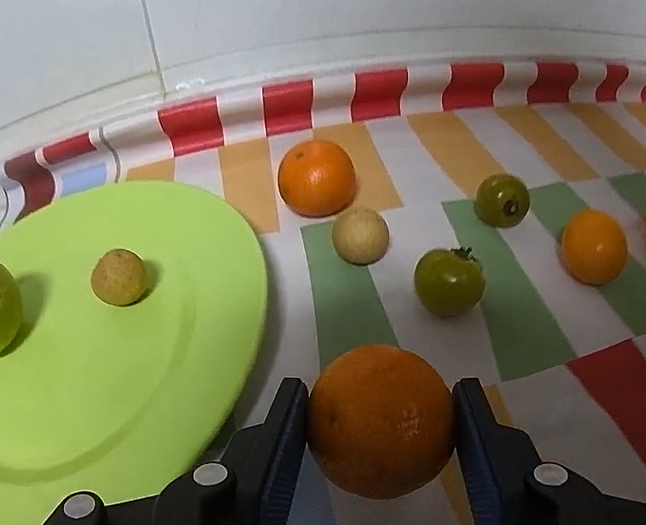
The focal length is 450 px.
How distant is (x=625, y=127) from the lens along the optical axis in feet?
0.973

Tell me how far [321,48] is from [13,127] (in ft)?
0.818

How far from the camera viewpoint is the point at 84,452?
147 mm

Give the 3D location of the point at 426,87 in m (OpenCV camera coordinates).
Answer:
(0.072, -0.128, 0.307)

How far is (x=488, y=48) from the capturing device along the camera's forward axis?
30.9 cm

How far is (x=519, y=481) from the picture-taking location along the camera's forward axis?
0.235ft

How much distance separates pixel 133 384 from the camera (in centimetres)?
17.0

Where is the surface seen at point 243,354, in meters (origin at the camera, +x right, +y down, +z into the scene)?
(-0.029, 0.033, 0.160)

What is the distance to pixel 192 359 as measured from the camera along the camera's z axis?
16.8 centimetres

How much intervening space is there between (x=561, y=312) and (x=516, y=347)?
0.030m

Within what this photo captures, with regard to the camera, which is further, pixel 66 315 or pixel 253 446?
pixel 66 315

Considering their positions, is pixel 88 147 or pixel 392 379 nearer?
pixel 392 379

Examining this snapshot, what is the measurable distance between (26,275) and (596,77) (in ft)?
1.466

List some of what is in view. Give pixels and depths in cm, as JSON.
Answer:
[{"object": "gripped orange", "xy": [381, 421], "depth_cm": 9.6}, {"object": "plate", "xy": [90, 401], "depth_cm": 16.5}, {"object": "speckled tan fruit", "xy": [118, 277], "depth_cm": 19.0}]

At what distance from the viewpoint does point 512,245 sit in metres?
0.212

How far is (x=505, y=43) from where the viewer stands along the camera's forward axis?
1.012 feet

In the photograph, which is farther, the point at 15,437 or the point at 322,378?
the point at 15,437

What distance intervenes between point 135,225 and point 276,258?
0.087 meters
